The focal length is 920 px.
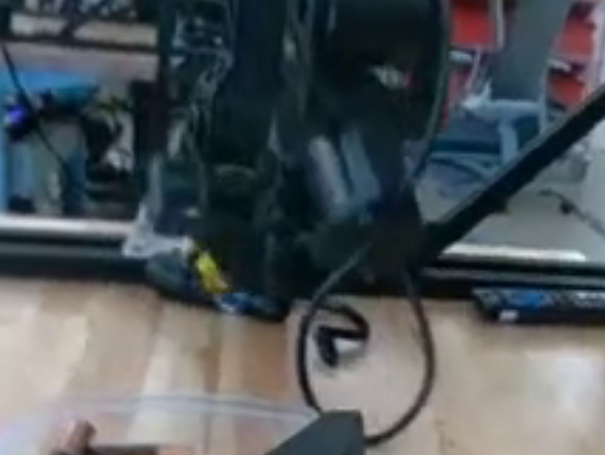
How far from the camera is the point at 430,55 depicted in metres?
0.506

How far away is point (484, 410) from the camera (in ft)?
1.852

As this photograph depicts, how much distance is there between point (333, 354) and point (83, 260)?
0.236 m

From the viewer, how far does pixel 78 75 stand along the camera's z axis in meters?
2.145

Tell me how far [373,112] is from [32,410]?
254 mm

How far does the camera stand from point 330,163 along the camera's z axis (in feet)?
1.651

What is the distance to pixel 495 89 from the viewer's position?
2.207m

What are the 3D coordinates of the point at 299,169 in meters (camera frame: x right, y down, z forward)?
(0.001, -0.033, 0.537)

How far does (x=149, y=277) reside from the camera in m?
0.739

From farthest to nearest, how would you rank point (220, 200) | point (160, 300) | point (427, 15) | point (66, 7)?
point (66, 7)
point (160, 300)
point (220, 200)
point (427, 15)

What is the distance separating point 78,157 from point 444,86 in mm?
2090

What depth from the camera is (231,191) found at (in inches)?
25.28

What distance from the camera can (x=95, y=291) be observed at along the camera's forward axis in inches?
29.00

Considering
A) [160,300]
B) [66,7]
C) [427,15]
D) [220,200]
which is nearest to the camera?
[427,15]

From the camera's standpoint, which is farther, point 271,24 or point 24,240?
point 24,240

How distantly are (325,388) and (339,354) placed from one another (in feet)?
0.189

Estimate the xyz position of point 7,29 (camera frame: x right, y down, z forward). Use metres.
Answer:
(-0.631, -0.428, 2.174)

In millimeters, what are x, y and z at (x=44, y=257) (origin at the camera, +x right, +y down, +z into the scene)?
(-196, 25, 757)

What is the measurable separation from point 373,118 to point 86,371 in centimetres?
24.5

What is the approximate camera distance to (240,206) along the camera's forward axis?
2.073 ft

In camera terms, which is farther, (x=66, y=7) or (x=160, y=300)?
(x=66, y=7)

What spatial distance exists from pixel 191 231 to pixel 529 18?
173.2 centimetres

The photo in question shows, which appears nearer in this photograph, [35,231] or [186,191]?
[186,191]
